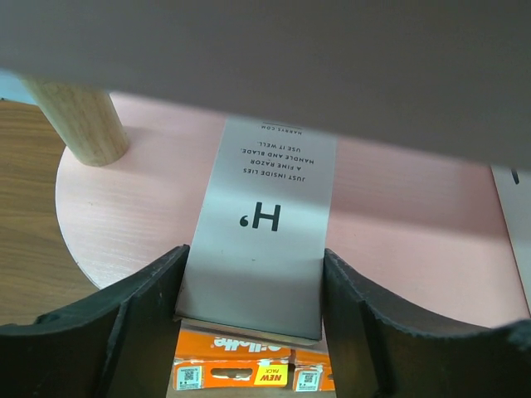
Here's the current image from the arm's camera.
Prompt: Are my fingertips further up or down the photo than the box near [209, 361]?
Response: up

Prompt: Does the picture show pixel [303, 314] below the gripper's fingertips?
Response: yes

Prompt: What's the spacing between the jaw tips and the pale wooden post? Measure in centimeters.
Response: 10.1

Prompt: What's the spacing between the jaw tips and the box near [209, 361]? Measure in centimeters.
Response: 17.0

